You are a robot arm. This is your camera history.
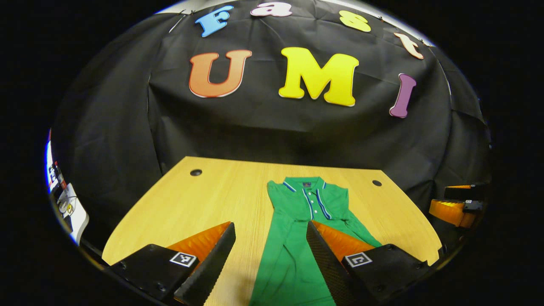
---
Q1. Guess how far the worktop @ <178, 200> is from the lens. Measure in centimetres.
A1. 31.3 cm

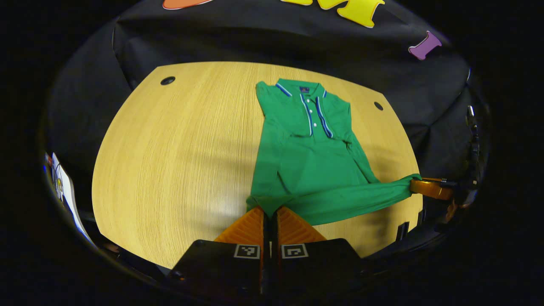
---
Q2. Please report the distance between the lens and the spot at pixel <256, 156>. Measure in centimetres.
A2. 25.2 cm

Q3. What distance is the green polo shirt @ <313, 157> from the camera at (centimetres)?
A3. 26.4 cm

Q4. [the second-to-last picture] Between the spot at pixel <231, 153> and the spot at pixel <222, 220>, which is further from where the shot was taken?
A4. the spot at pixel <231, 153>

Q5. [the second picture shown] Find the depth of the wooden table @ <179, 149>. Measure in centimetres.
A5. 22.7 cm

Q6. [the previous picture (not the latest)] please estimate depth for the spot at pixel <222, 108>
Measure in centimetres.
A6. 48.1 cm

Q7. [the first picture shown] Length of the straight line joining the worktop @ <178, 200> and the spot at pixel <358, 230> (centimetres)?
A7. 50.2 cm

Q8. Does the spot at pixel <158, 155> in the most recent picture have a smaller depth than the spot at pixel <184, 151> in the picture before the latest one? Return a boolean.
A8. true

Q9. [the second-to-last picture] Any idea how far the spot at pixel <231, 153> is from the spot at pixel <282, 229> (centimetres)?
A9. 41.7 cm

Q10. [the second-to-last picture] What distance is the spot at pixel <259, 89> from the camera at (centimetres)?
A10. 45.2 cm

